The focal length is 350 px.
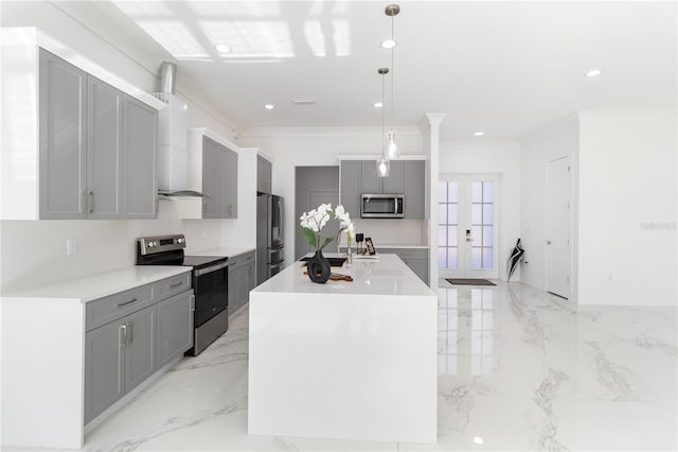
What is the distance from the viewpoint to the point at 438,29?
2.89 metres

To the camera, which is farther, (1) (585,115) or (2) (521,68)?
(1) (585,115)

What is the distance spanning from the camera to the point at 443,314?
182 inches

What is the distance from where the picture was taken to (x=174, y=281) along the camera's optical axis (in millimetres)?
2891

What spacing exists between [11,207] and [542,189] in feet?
22.6

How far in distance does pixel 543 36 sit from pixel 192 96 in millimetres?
3814

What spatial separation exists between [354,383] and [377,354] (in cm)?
21

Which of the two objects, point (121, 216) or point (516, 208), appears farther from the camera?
point (516, 208)

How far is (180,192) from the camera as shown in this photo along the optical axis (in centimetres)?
333

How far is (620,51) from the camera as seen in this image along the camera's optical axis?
3.26 metres

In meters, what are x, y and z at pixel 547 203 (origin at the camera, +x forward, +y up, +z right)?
(6.12, 0.39, 3.61)

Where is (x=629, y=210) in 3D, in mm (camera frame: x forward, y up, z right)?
(5180, 225, 4265)

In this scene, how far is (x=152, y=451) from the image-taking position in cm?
193

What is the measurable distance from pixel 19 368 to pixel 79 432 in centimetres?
48

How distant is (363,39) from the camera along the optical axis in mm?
3064

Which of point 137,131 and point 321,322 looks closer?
point 321,322

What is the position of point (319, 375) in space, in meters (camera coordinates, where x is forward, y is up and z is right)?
(2.05, -0.86, -0.11)

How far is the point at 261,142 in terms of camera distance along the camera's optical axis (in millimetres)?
6340

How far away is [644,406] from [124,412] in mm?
3489

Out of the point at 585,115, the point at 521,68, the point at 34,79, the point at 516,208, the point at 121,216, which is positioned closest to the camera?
the point at 34,79

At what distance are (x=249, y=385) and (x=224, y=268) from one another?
1.94 meters

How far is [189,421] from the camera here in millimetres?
2215

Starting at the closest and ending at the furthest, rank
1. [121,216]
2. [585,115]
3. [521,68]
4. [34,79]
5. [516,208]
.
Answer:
[34,79] → [121,216] → [521,68] → [585,115] → [516,208]
